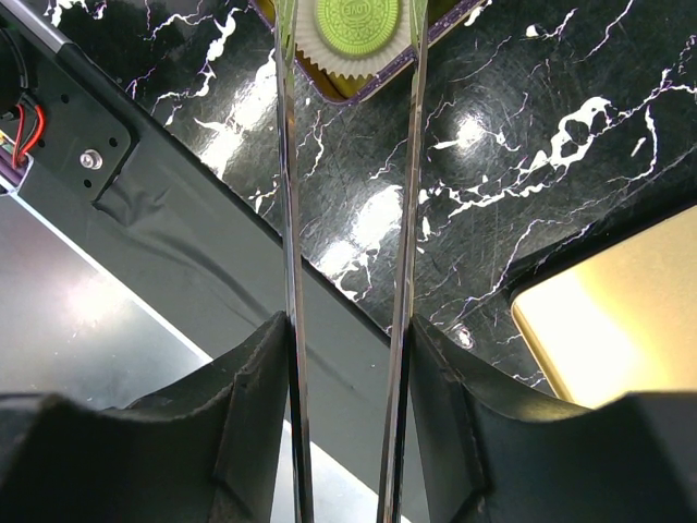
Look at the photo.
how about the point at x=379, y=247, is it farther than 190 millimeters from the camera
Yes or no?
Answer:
Yes.
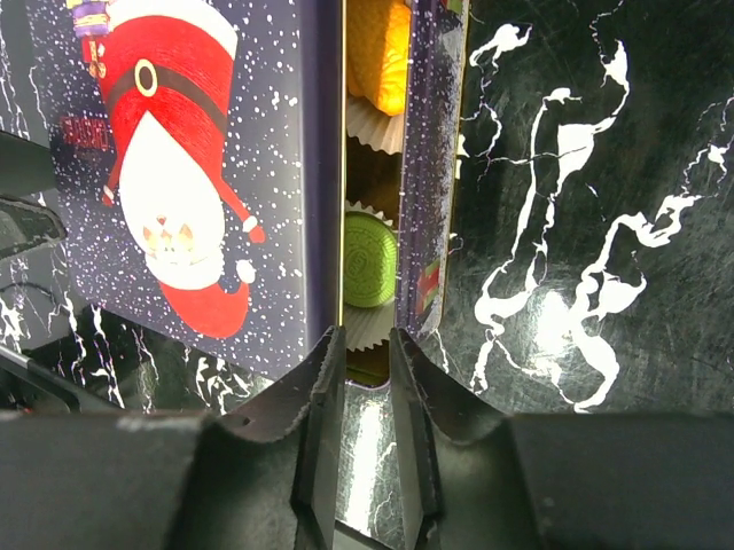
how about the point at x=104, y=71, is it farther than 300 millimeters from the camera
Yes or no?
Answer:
No.
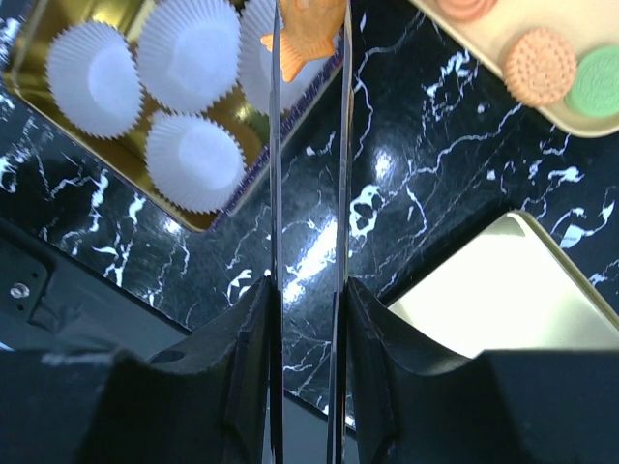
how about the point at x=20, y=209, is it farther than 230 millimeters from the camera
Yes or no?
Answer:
Yes.
